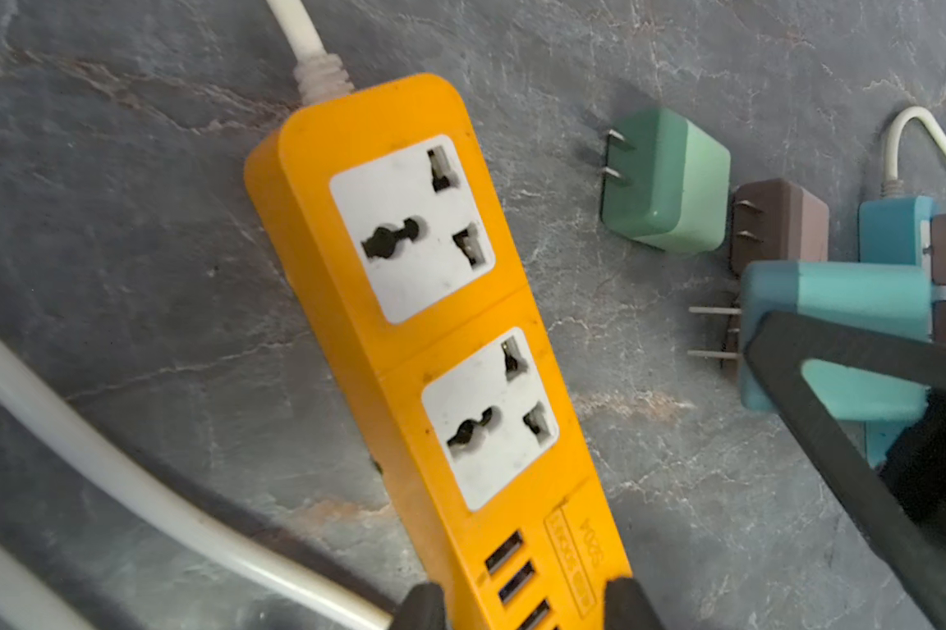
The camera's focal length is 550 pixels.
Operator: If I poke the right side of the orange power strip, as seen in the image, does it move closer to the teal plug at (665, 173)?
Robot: no
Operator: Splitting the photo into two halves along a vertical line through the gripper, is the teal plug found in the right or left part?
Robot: right
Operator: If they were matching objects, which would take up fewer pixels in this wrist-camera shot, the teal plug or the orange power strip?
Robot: the teal plug
